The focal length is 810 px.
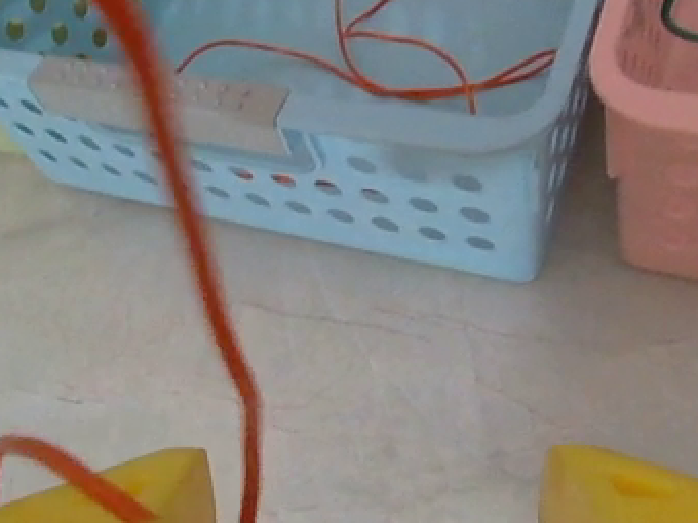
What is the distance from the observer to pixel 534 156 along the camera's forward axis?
0.599 feet

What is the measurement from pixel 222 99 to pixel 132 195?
0.351 feet

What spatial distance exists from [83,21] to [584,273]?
0.697ft

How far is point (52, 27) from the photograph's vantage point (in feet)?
0.980

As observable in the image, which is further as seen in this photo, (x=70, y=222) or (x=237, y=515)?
(x=70, y=222)

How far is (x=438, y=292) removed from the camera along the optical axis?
25.2 centimetres

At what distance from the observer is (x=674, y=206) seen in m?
0.199

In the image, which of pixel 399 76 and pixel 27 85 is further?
pixel 399 76

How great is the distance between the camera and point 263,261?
0.274 metres

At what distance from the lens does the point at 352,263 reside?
265 millimetres

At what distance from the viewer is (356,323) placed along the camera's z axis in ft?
0.831

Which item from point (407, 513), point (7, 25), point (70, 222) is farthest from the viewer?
point (70, 222)

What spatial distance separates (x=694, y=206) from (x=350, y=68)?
151mm

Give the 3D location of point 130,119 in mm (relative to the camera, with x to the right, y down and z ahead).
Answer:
(-58, -38, 213)

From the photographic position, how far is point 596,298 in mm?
239

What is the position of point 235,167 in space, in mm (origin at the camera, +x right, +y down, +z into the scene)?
(-34, -28, 237)

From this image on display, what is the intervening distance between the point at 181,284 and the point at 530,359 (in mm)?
119

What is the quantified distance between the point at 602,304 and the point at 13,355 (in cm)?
19.3

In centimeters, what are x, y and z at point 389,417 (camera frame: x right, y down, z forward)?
(1.2, 4.4, 23.5)

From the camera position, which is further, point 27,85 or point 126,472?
point 27,85

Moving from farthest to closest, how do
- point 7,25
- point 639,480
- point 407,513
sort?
point 7,25
point 407,513
point 639,480

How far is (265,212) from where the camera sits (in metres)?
0.262

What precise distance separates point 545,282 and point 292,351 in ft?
0.263
